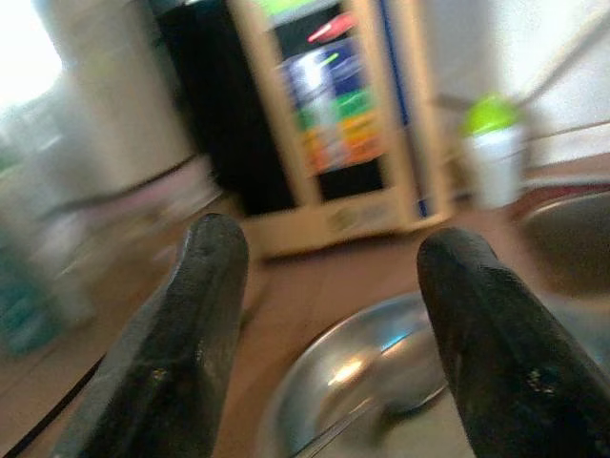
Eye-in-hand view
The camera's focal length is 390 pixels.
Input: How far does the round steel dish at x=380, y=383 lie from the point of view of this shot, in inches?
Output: 9.0 inches
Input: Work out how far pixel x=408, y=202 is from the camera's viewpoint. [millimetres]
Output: 353 millimetres
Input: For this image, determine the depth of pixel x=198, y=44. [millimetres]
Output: 335 millimetres
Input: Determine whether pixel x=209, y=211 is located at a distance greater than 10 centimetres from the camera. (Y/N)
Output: Y
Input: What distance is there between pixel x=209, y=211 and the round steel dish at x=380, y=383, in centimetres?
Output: 17.3 centimetres
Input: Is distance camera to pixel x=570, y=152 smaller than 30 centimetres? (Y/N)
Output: N
